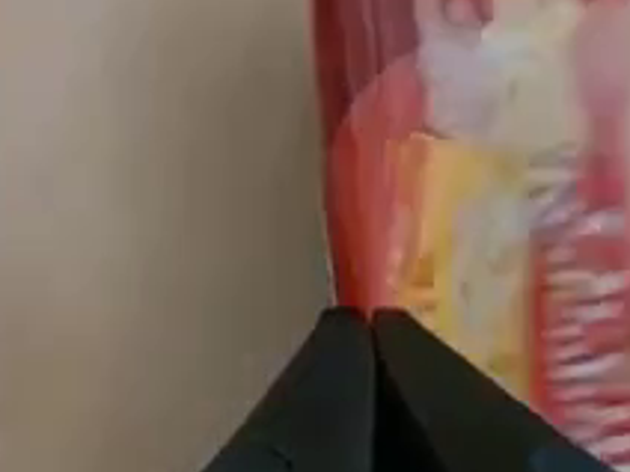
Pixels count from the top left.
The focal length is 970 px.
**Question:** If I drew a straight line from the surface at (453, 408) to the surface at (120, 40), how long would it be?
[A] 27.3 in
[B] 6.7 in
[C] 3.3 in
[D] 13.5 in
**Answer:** [C] 3.3 in

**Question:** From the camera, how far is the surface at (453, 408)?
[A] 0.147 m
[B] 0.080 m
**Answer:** [B] 0.080 m

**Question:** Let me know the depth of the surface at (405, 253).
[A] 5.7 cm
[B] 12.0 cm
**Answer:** [B] 12.0 cm

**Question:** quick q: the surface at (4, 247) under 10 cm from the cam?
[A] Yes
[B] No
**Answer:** [B] No

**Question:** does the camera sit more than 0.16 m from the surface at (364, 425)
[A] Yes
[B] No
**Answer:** [B] No

